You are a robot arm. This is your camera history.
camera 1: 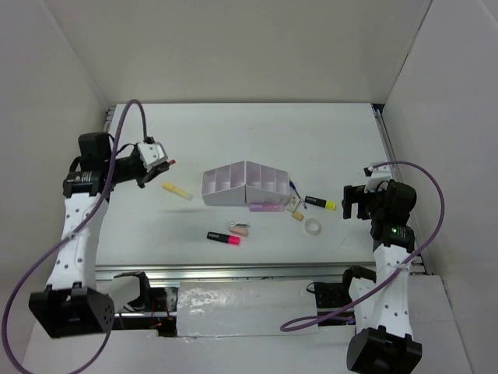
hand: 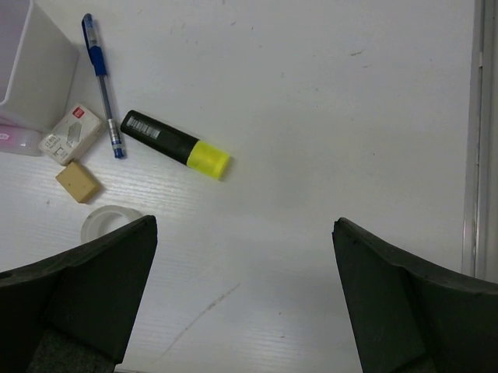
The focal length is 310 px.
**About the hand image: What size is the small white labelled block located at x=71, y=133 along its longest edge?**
Around 5.4 centimeters

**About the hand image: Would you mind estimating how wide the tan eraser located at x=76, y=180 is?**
Around 2.5 centimeters

